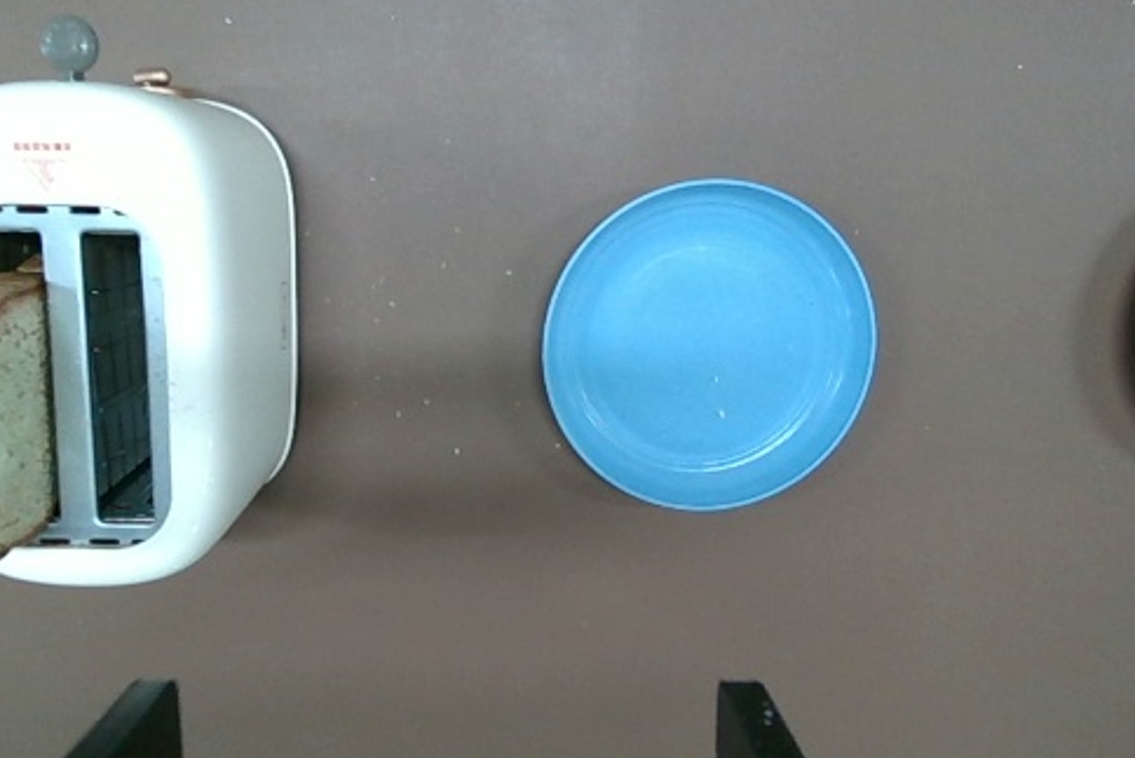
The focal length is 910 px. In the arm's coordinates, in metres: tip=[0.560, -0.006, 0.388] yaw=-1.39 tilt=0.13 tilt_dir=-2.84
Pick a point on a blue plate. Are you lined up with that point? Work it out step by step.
Blue plate: at (714, 320)
Going straight down, the gripper lands at: (481, 319)
Error right in the image ~ 0.141 m
Error up in the image ~ -0.002 m
Image right, in the arm's axes = (cos(yaw), sin(yaw)) = (cos(-1.39), sin(-1.39)) = (0.180, -0.984)
Image up, in the arm's axes = (-sin(yaw), cos(yaw)) = (0.984, 0.180)
Move = error right * image right + error up * image up = 0.141 * (0.180, -0.984) + (-0.002) * (0.984, 0.180) = (0.023, -0.139) m
Goal = tip + move = (0.560, -0.006) + (0.023, -0.139) = (0.583, -0.145) m
Length of the move = sqrt(0.023**2 + (-0.139)**2) = 0.141 m
Lined up (within 0.02 m)? 0.141 >= 0.02, so no
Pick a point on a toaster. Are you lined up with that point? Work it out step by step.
Toaster: at (151, 191)
Going straight down, the gripper lands at: (481, 319)
Error right in the image ~ -0.133 m
Error up in the image ~ 0.085 m
Image right, in the arm's axes = (cos(yaw), sin(yaw)) = (cos(-1.39), sin(-1.39)) = (0.180, -0.984)
Image up, in the arm's axes = (-sin(yaw), cos(yaw)) = (0.984, 0.180)
Move = error right * image right + error up * image up = -0.133 * (0.180, -0.984) + 0.085 * (0.984, 0.180) = (0.060, 0.146) m
Goal = tip + move = (0.560, -0.006) + (0.060, 0.146) = (0.620, 0.140) m
Length of the move = sqrt(0.060**2 + 0.146**2) = 0.158 m
Lined up (within 0.02 m)? 0.158 >= 0.02, so no
